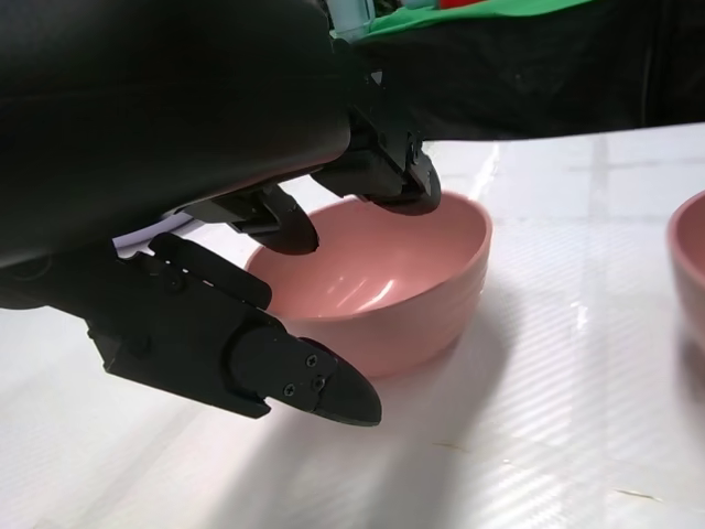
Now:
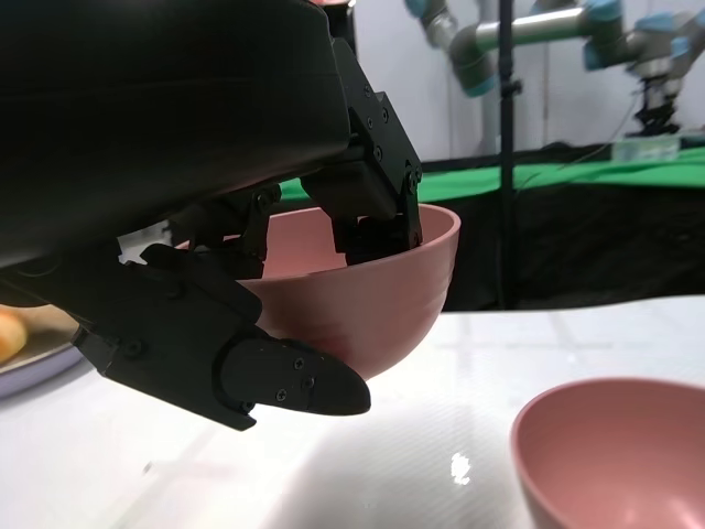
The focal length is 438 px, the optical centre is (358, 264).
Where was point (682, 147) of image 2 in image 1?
out of view
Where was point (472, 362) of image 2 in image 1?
[607, 182]
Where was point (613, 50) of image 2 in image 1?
out of view
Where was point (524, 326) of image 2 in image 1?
[679, 142]
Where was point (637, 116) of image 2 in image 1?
out of view
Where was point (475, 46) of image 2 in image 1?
out of view
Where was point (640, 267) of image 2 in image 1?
out of view
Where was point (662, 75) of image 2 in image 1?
out of view
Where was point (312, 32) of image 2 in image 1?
on the gripper
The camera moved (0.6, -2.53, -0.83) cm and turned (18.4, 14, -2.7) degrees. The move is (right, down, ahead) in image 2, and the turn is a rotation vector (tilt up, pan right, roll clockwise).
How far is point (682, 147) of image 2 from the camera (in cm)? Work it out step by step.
In image 1: out of view, so can't triangulate
Depth: about 99.6 cm
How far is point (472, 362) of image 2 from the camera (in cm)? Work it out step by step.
In image 1: (607, 182)
Lens distortion: small
Without the rotation = (607, 182) rotated by (-18.4, -14, 2.7) degrees = (479, 334)
Shift in y = 334 - 362 = -28 px
Pixels from centre = 334 - 264 = 70 px
Depth = (focal length * move down - pixels from centre * move ahead) / shift = (438 * (-2.53) - 70 * (-0.83)) / (-28) = (-1108.14 - (-58.1)) / (-28) = -1050.04 / (-28) = 37.5 cm
